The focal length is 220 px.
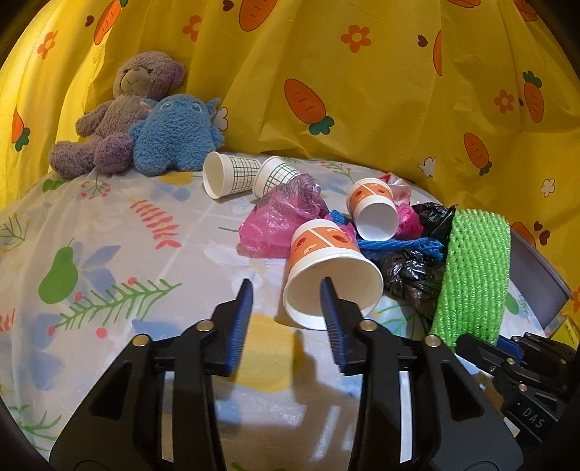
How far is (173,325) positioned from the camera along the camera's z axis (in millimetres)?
137

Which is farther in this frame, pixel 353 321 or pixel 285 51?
pixel 285 51

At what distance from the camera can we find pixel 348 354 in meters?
0.065

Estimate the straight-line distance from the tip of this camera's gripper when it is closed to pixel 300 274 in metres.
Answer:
0.013

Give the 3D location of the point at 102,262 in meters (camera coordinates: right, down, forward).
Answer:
(-0.187, 0.032, 0.163)

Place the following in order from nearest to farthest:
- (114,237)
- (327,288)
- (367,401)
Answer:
(367,401)
(327,288)
(114,237)

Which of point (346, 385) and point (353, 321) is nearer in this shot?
point (353, 321)

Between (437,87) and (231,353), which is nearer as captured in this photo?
(231,353)

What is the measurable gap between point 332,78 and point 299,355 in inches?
21.70

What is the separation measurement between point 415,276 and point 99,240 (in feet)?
1.105

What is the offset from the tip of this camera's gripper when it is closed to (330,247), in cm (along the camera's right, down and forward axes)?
(2.9, -2.4, 1.2)

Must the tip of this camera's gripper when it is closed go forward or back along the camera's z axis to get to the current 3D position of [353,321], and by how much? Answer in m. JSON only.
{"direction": "back", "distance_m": 0.050}

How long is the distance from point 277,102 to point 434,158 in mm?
414

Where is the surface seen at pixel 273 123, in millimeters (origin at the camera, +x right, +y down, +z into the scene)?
(-31, -248, 464)

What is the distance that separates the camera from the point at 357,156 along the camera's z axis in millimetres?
519

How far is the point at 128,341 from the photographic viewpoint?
0.112 metres

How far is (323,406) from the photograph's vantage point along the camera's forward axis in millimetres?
106

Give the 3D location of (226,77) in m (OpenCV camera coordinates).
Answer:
(-0.140, -0.354, 0.406)

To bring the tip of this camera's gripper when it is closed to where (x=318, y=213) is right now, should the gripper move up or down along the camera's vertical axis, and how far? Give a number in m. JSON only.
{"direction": "up", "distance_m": 0.052}

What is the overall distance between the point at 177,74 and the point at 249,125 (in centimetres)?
27.9

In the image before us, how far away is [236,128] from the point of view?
16.68 inches

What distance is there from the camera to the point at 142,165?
31.5 cm

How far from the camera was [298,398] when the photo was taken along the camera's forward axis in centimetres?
11.0

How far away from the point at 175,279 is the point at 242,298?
0.354ft

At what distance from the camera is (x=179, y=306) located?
152mm

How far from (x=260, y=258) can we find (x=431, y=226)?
7.42 inches

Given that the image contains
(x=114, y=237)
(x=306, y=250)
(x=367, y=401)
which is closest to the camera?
(x=367, y=401)
